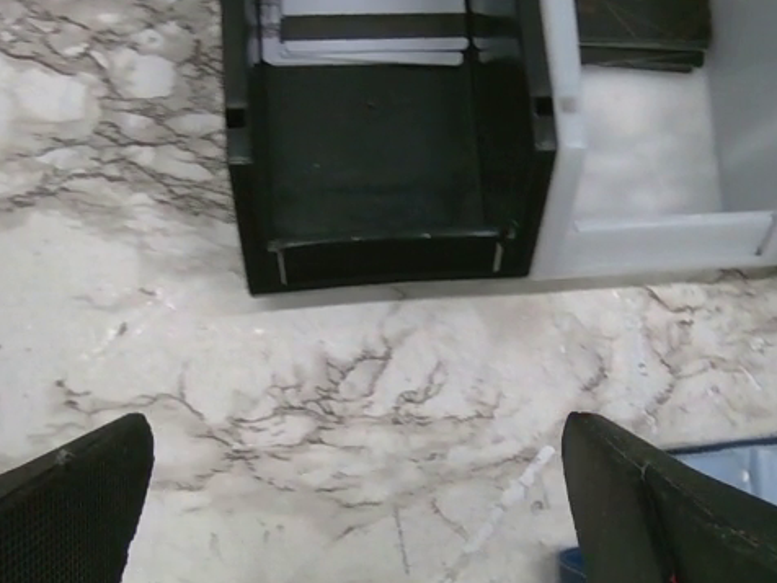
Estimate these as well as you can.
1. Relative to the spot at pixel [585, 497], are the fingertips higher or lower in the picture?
higher
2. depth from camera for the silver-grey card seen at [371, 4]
33.0 cm
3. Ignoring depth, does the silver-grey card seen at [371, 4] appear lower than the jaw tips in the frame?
no
